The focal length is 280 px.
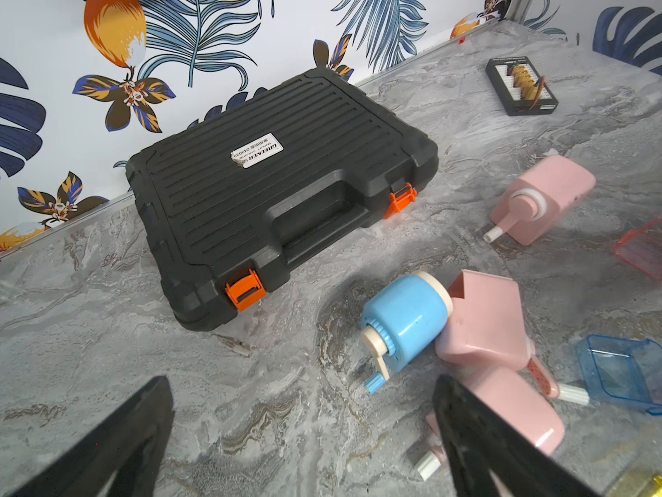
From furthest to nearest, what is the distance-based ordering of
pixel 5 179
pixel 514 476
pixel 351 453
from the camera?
pixel 5 179 > pixel 351 453 > pixel 514 476

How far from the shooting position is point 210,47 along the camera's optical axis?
15.55 inches

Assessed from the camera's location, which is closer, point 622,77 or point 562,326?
point 562,326

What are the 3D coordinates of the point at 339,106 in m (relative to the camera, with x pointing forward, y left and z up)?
(0.407, -0.010, 0.198)

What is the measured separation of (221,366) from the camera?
1.002 feet

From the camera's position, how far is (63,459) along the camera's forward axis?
0.203ft

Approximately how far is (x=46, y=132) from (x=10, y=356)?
28.0cm

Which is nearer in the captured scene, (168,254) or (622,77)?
(168,254)

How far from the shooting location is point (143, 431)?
0.259 ft

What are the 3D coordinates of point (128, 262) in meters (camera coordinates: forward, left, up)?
(0.372, 0.291, -0.019)

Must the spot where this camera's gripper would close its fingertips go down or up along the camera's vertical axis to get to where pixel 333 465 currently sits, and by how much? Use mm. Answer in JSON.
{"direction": "down", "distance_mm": 139}

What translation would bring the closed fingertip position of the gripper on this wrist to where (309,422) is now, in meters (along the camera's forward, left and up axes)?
(0.184, 0.014, -0.114)

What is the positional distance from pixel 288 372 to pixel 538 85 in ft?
1.878

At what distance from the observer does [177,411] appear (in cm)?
28.4

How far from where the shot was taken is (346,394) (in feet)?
0.962

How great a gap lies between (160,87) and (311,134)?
248mm

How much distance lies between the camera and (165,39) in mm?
355

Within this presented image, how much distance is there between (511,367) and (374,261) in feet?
0.542

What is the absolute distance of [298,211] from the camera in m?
0.333

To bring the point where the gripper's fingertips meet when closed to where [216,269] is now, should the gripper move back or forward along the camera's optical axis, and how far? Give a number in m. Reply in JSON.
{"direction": "forward", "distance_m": 0.180}

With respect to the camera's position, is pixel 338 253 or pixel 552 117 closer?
pixel 338 253

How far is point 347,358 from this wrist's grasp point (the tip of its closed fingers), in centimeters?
22.4

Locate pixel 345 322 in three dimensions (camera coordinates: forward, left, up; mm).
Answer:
(329, -14, -79)

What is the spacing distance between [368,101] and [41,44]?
0.418 metres

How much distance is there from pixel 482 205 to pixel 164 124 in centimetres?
50.4

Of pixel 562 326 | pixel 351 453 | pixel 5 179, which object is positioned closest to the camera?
pixel 351 453

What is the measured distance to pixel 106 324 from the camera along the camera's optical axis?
329 mm
